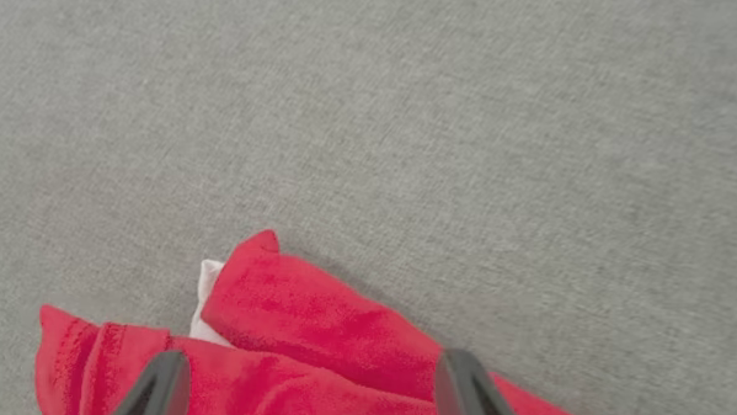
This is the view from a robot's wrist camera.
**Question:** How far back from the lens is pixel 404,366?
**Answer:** 19.4 cm.

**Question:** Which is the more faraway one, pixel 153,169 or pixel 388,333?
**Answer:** Pixel 153,169.

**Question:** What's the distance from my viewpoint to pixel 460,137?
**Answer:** 25.8 cm.

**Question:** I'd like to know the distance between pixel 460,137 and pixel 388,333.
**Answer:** 9.6 cm.

